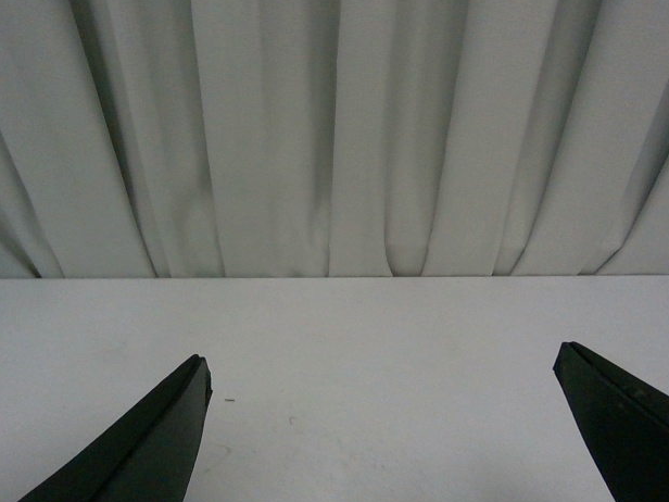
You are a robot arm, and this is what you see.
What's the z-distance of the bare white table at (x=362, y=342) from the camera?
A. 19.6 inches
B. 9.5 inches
A.
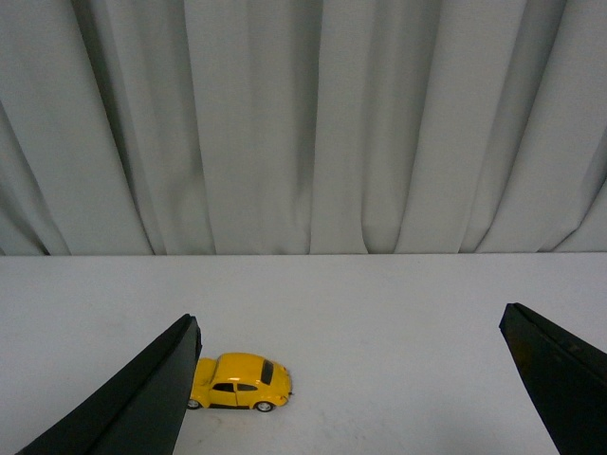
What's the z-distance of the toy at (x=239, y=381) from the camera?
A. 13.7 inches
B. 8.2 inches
A.
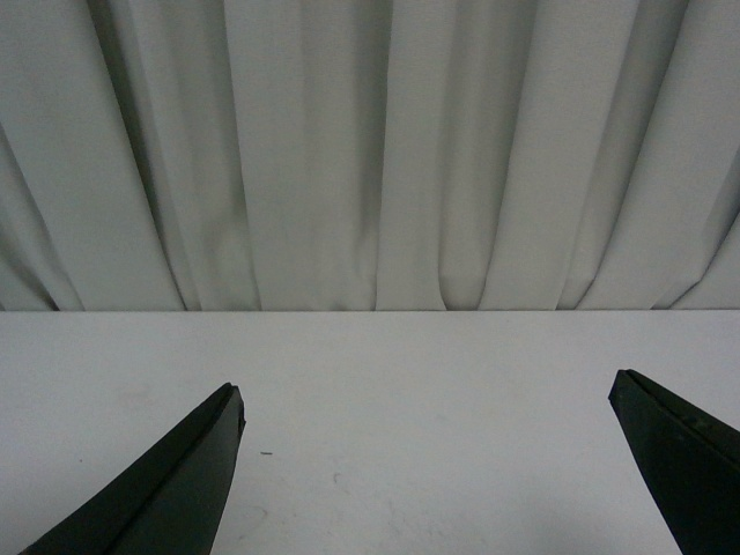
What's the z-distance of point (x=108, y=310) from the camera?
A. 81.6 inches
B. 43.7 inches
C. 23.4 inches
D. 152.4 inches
C.
